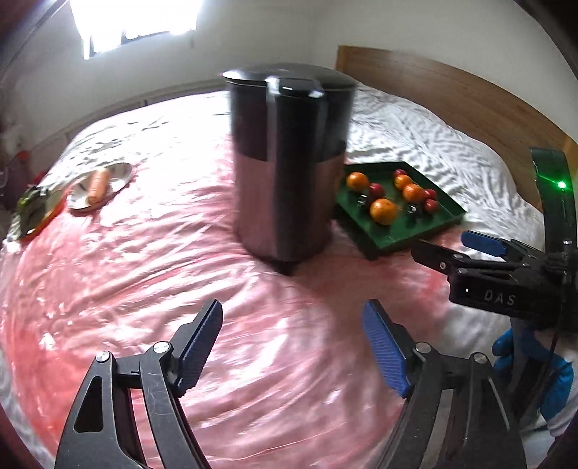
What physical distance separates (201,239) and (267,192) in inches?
5.12

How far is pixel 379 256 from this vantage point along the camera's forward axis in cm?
28.1

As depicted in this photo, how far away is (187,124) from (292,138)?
0.718 meters

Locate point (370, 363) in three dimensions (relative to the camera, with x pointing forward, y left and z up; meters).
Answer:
(0.174, -0.074, -0.111)

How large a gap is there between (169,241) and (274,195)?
197 mm

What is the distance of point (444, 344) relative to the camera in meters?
0.180

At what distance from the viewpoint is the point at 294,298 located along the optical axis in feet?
0.775

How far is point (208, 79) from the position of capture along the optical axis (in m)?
1.425

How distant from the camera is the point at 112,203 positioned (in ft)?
1.055

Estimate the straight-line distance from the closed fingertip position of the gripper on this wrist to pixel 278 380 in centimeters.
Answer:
8.6

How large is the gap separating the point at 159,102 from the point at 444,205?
206.2 centimetres

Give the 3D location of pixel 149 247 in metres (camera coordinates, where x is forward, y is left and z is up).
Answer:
(0.259, 0.193, -0.006)

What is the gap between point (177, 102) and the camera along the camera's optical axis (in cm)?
94.7

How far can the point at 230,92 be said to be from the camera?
6.15 inches

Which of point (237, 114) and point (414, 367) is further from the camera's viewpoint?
point (237, 114)

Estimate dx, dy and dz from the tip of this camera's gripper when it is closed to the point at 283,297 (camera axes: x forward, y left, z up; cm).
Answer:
(10.6, 0.8, -2.4)

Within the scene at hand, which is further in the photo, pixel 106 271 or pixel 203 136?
pixel 203 136

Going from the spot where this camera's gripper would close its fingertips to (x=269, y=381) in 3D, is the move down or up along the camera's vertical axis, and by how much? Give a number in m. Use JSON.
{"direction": "down", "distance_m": 0.080}

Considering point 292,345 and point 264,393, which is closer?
point 264,393

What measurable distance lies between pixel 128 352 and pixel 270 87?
0.258m

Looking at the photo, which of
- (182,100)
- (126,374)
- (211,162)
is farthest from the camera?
(182,100)

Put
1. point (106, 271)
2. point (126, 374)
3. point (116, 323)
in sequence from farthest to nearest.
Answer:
point (106, 271) > point (116, 323) > point (126, 374)

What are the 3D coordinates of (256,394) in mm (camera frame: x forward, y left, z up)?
(149, 28, -123)

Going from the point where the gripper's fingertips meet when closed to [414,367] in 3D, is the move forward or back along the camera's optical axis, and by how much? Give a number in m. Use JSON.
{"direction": "back", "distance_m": 0.065}

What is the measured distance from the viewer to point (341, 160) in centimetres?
21.9

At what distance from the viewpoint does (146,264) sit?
0.241 meters

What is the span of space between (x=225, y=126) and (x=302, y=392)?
2.303ft
